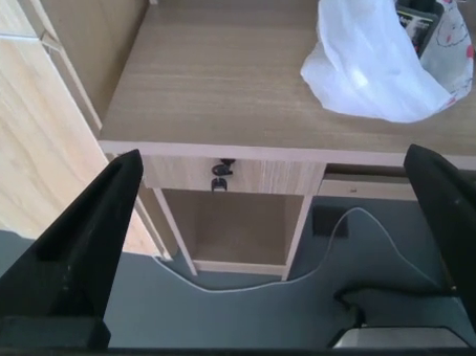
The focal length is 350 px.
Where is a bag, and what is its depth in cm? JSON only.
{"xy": [369, 80], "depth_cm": 42.9}
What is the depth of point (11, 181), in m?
0.742
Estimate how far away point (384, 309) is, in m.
1.000
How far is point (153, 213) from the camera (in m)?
0.838
